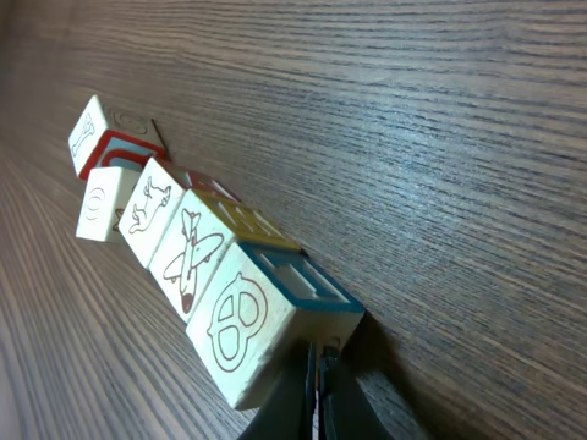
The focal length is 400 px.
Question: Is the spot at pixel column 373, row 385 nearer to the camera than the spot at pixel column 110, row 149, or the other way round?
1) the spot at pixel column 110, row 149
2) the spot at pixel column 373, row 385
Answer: 2

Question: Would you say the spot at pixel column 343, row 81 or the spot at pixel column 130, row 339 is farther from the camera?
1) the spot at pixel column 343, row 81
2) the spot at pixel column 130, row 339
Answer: 2

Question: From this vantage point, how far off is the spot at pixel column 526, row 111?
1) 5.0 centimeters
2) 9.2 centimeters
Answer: 2

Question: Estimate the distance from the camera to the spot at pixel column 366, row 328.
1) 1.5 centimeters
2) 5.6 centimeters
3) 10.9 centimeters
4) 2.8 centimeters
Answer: 3

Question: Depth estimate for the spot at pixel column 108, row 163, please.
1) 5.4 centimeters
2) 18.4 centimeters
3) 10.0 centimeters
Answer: 2

